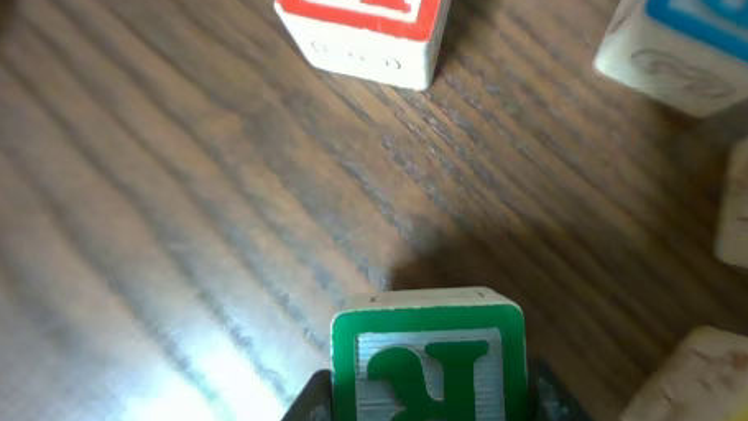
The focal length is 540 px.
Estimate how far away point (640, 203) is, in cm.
12.4
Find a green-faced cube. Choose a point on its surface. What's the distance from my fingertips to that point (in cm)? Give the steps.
Where the fingertips would meet: pixel (414, 413), depth ≈ 9.5 cm
Green-faced cube: pixel (429, 349), depth ≈ 8.1 cm
Ahead = object depth - fingertip depth = 8.1 - 9.5 = -1.4 cm
Right of the fingertips ≈ 0.2 cm
Down from the fingertips ≈ -1.5 cm
Distance = √(ahead² + right² + down²) = √((-1.4)² + 0.2² + (-1.5)²) = 2.1 cm
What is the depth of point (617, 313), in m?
0.12
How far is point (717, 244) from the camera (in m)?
0.12
